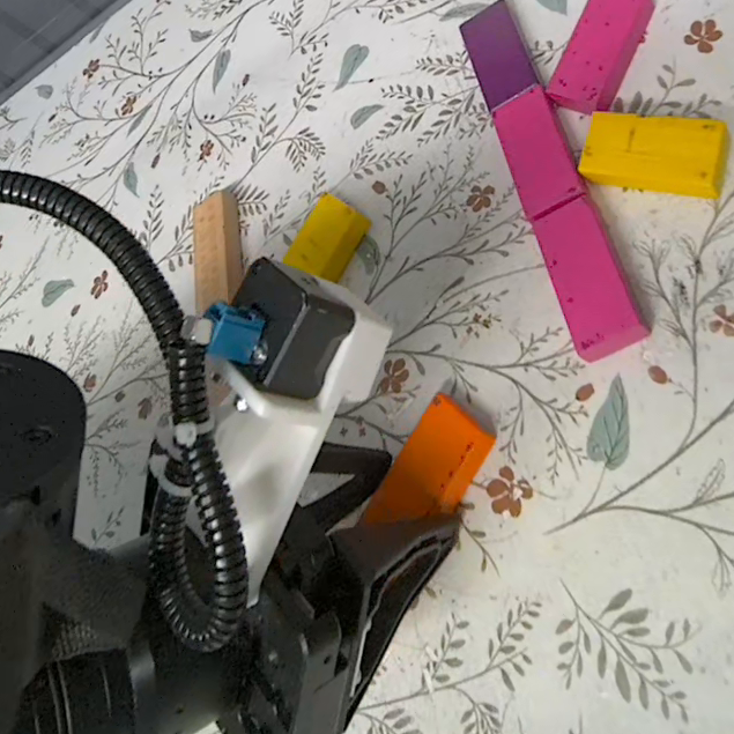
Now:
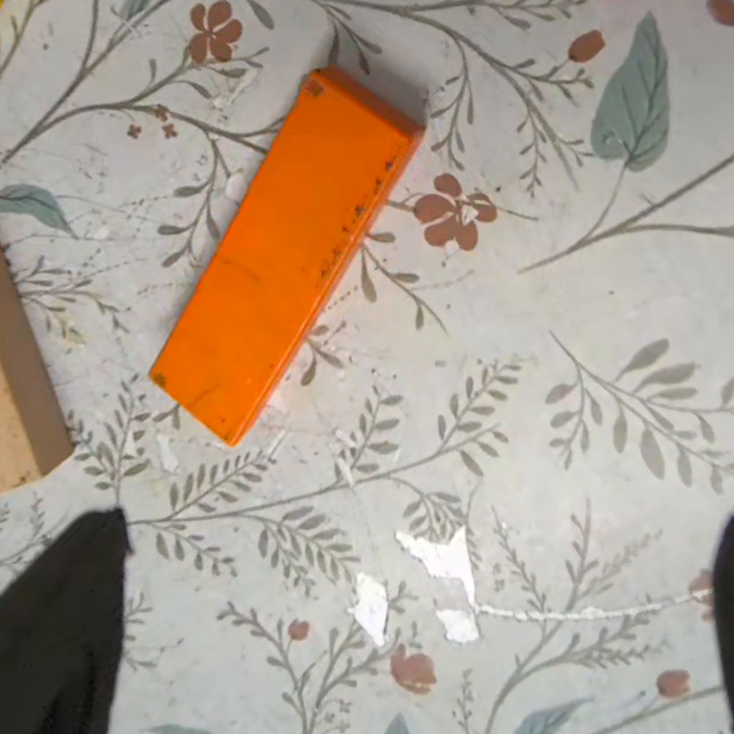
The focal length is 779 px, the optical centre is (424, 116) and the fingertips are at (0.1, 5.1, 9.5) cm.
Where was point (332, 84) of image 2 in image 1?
[449, 405]
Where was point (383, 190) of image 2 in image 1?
[470, 474]
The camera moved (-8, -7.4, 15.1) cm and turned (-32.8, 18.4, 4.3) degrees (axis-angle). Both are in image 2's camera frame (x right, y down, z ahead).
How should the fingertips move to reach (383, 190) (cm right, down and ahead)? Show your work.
In image 1: (470, 474)
Lens distortion: small, but non-square pixels can throw off triangulation
Depth by eye ~ 18.5 cm
Right of the camera ~ -1.0 cm
Down from the camera ~ 1.6 cm
Offset = (right, down, depth) - fingertips = (-1.0, 1.6, 18.5) - (0.1, 5.1, 9.5) = (-1.1, -3.5, 9.0) cm
Between the fingers? no
